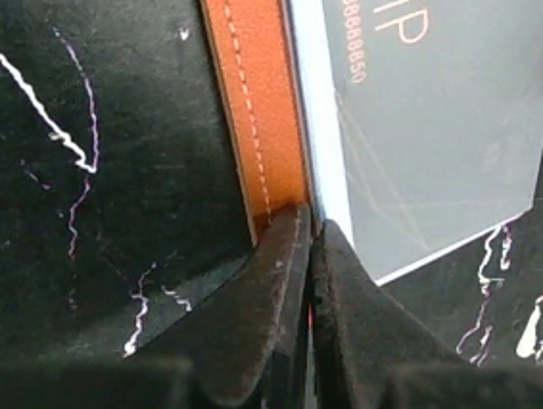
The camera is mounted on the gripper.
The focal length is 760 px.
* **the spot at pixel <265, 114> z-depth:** 13 centimeters.
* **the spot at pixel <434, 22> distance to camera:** 13 centimeters.
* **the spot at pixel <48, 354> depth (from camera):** 14 centimeters.
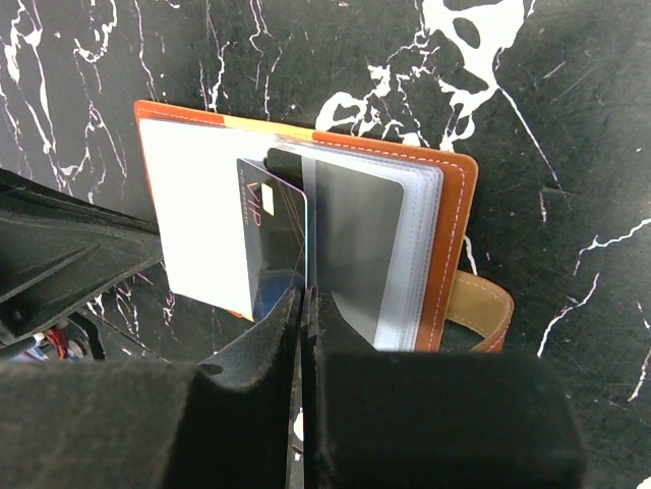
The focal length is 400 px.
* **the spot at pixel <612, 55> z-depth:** 10 centimeters.
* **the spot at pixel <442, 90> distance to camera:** 12 centimeters.
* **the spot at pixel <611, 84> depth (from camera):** 10 centimeters.
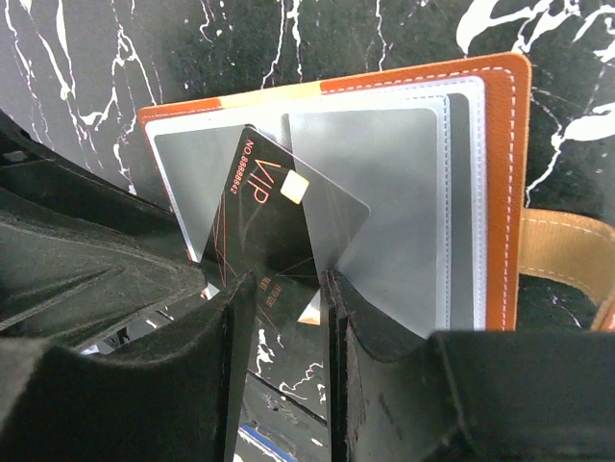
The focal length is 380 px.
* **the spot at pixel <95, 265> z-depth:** 14 centimeters.
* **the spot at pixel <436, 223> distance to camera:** 12 centimeters.
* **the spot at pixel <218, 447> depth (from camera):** 8 centimeters.
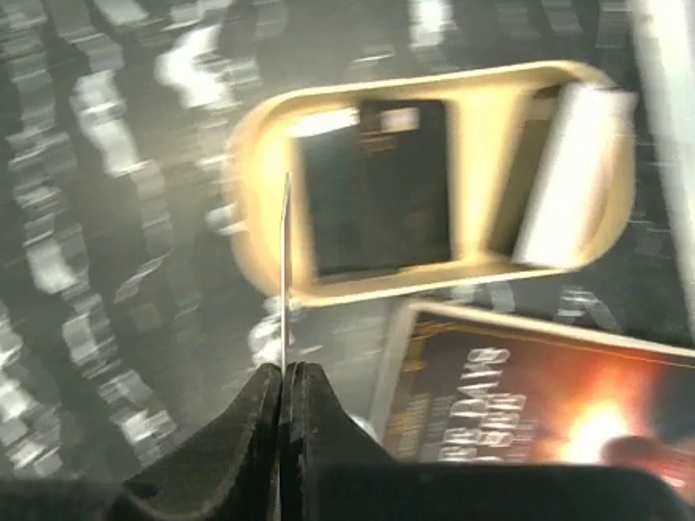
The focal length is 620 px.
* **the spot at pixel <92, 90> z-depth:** 32 centimeters.
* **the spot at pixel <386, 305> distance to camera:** 35 centimeters.
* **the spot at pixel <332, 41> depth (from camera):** 33 centimeters.
